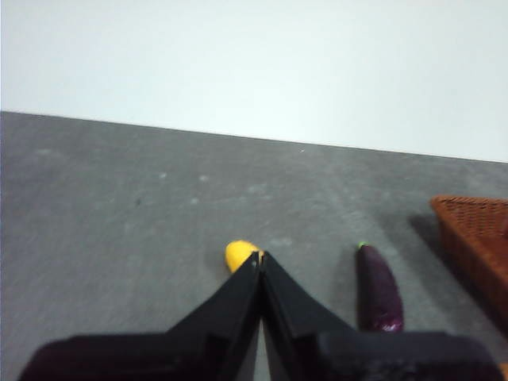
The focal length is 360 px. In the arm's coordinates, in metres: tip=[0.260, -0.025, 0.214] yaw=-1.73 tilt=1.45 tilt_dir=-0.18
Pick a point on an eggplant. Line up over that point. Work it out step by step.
Eggplant: at (379, 289)
Spot straight below the gripper: below the picture
Error right in the picture ≈ 0.161 m
Error up in the picture ≈ 0.194 m
Picture right, in the arm's axes = (cos(yaw), sin(yaw)) = (cos(-1.73), sin(-1.73)) = (-0.159, -0.987)
Picture up, in the arm's axes = (-sin(yaw), cos(yaw)) = (0.987, -0.159)
Move = error right × picture right + error up × picture up = 0.161 × (-0.159, -0.987) + 0.194 × (0.987, -0.159) = (0.166, -0.190) m
Goal = tip + move = (0.260, -0.025) + (0.166, -0.190) = (0.426, -0.215) m
Distance to move = √(0.166² + (-0.190)²) = 0.252 m
Lined up to begin with (within 0.02 m)? 0.252 ≥ 0.02, so no
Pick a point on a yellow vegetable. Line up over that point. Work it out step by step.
Yellow vegetable: at (237, 255)
Spot straight below the gripper: below the picture
Error right in the picture ≈ 0.005 m
Error up in the picture ≈ 0.220 m
Picture right, in the arm's axes = (cos(yaw), sin(yaw)) = (cos(-1.73), sin(-1.73)) = (-0.159, -0.987)
Picture up, in the arm's axes = (-sin(yaw), cos(yaw)) = (0.987, -0.159)
Move = error right × picture right + error up × picture up = 0.005 × (-0.159, -0.987) + 0.220 × (0.987, -0.159) = (0.216, -0.040) m
Goal = tip + move = (0.260, -0.025) + (0.216, -0.040) = (0.476, -0.065) m
Distance to move = √(0.216² + (-0.040)²) = 0.220 m
Lined up to begin with (within 0.02 m)? 0.220 ≥ 0.02, so no
